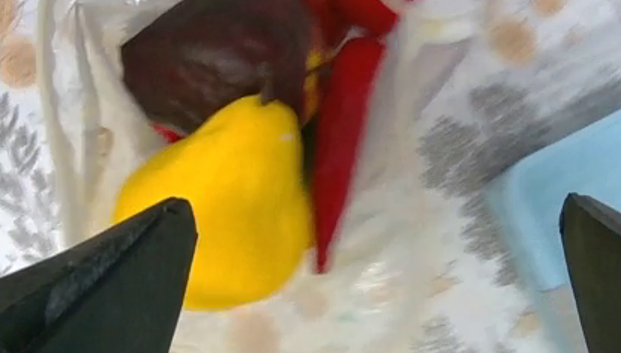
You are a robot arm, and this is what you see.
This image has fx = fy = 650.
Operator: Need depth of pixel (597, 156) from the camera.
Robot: It's roughly 41.4 cm from the lens.
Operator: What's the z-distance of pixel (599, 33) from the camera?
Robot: That's 42.1 cm.
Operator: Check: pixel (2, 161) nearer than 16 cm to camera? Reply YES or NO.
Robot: NO.
